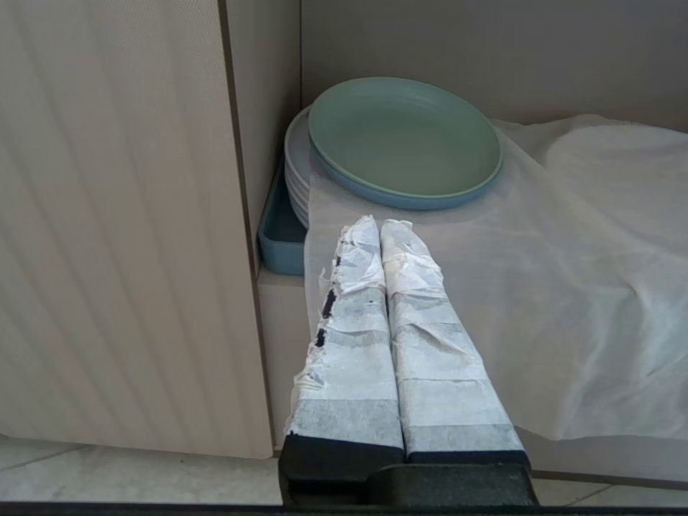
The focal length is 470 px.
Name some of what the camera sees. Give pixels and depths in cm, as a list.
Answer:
- blue tray (282, 236): 39.0 cm

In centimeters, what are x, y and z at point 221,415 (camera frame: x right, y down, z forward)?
(-13.9, 17.9, 52.6)

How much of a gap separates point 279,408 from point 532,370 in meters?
0.295

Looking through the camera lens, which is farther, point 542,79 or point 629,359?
point 542,79

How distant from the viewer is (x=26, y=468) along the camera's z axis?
61.9cm

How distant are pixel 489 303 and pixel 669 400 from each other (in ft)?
0.760

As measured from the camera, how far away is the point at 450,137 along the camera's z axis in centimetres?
49.1

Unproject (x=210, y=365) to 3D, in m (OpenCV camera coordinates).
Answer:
(-0.131, 0.105, 0.456)

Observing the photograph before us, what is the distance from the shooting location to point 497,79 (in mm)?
625

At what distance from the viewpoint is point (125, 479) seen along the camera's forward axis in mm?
619

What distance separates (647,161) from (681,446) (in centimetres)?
39.4

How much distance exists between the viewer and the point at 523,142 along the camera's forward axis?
1.785ft

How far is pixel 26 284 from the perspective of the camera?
1.243 feet

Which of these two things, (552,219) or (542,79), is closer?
(552,219)

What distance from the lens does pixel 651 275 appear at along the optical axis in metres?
0.378

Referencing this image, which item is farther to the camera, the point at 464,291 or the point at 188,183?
the point at 464,291

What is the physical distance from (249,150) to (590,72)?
51.1cm

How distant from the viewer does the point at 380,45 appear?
0.604m
